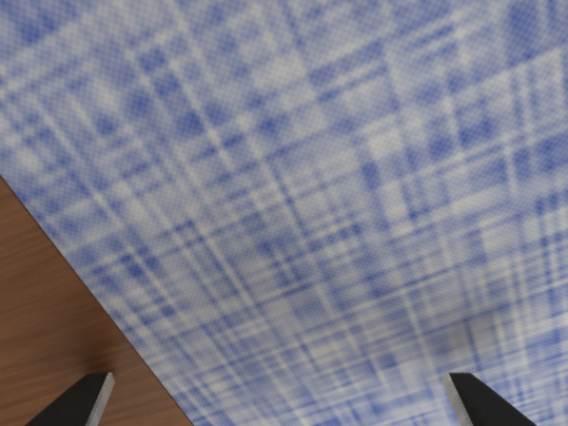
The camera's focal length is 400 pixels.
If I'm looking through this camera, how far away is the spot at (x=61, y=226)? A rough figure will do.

Roughly 10 cm

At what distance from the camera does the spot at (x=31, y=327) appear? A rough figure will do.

Roughly 11 cm

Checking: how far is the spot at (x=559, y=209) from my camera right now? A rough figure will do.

Roughly 11 cm

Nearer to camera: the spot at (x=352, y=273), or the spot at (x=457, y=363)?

The spot at (x=352, y=273)

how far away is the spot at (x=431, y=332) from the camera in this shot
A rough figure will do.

Roughly 13 cm

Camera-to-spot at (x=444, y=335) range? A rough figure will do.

Roughly 13 cm

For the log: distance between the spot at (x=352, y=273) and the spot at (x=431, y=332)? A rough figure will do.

Roughly 4 cm

